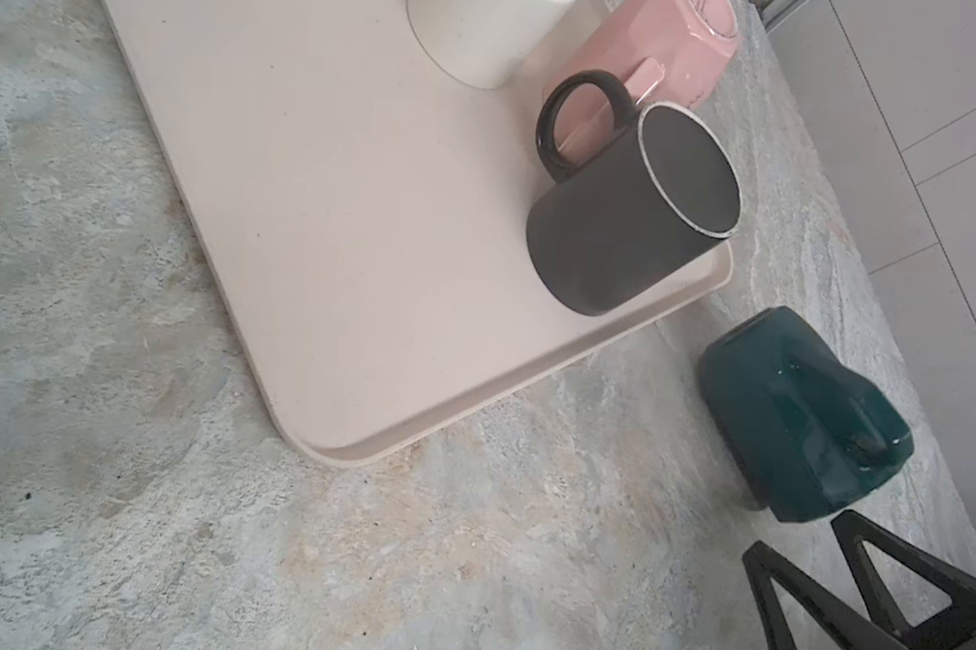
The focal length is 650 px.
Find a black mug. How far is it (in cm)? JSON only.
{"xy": [633, 213], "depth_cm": 33.7}
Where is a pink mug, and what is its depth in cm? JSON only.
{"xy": [665, 40], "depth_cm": 37.8}
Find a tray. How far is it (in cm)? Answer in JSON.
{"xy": [362, 177], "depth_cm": 34.8}
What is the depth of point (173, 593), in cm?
24.2
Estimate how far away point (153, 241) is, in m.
0.28
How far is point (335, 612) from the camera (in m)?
0.27
